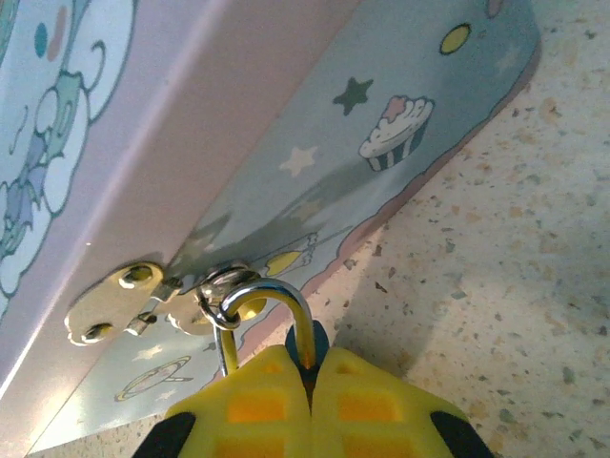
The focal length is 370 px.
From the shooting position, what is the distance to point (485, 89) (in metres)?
0.075

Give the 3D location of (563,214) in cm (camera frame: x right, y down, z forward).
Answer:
(5.5, -0.4, 7.9)

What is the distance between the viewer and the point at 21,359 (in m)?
0.063

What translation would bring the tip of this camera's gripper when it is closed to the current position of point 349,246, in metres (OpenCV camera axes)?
(0.011, -0.031, 0.011)

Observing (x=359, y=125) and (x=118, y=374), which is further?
(x=118, y=374)

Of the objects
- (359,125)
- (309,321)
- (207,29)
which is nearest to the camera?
(207,29)

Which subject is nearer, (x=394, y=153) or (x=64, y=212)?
(x=64, y=212)

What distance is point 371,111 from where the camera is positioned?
0.062 meters

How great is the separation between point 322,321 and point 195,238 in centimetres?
6.2

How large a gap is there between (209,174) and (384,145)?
0.036 metres

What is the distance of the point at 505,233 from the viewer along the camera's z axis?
85mm

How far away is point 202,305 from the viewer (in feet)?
0.257

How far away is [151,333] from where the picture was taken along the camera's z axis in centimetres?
8.0

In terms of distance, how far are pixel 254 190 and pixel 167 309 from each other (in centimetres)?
3.3

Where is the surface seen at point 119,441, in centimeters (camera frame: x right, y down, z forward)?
(-9.2, 10.3, 18.2)

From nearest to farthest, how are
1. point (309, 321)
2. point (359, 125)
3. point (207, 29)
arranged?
point (207, 29), point (359, 125), point (309, 321)

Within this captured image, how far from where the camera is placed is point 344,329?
0.358 ft

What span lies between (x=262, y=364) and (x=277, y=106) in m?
0.056

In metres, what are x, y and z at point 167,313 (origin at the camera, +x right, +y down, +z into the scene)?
(-0.029, 0.017, 0.077)

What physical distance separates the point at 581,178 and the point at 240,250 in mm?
72

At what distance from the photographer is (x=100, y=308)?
61mm

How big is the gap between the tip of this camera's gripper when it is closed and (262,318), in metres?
0.026

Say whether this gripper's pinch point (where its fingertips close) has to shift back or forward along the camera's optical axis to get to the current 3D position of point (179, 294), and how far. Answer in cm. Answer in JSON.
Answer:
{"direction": "back", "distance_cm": 2.0}

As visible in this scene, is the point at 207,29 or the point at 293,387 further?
the point at 293,387

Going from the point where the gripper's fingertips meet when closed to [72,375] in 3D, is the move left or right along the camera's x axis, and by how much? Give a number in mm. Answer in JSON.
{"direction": "left", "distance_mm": 49}

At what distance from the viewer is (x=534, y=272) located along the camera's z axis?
0.266 feet

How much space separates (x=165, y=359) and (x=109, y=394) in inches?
0.65
